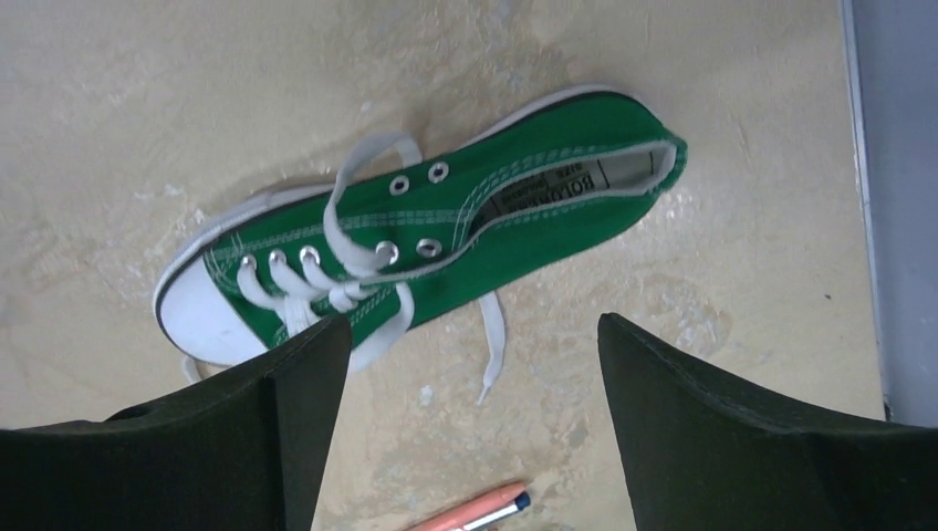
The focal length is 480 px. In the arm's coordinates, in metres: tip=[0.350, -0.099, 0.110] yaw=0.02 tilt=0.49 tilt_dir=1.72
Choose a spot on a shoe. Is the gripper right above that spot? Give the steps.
Shoe: pixel (385, 249)
Spot straight below the gripper: (483, 256)
Gap right in the image ≈ -0.037 m
Gap up in the image ≈ 0.008 m
Image right, in the arm's axes = (cos(yaw), sin(yaw)) = (cos(0.02), sin(0.02)) = (1.000, 0.020)
Image up, in the arm's axes = (-sin(yaw), cos(yaw)) = (-0.020, 1.000)
Move = gap right · image right + gap up · image up = -0.037 · (1.000, 0.020) + 0.008 · (-0.020, 1.000) = (-0.037, 0.007) m
New position = tip + move = (0.350, -0.099) + (-0.037, 0.007) = (0.313, -0.092) m
Distance to move = √((-0.037)² + 0.007²) = 0.038 m
Lined up (within 0.02 m)? 0.038 ≥ 0.02, so no
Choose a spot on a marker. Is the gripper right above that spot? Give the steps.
Marker: pixel (497, 500)
Spot straight below the gripper: (483, 256)
Gap right in the image ≈ 0.008 m
Gap up in the image ≈ -0.194 m
Image right, in the arm's axes = (cos(yaw), sin(yaw)) = (cos(0.02), sin(0.02)) = (1.000, 0.020)
Image up, in the arm's axes = (-sin(yaw), cos(yaw)) = (-0.020, 1.000)
Move = gap right · image right + gap up · image up = 0.008 · (1.000, 0.020) + (-0.194) · (-0.020, 1.000) = (0.012, -0.194) m
New position = tip + move = (0.350, -0.099) + (0.012, -0.194) = (0.362, -0.293) m
Distance to move = √(0.012² + (-0.194)²) = 0.194 m
Lined up (within 0.02 m)? 0.194 ≥ 0.02, so no
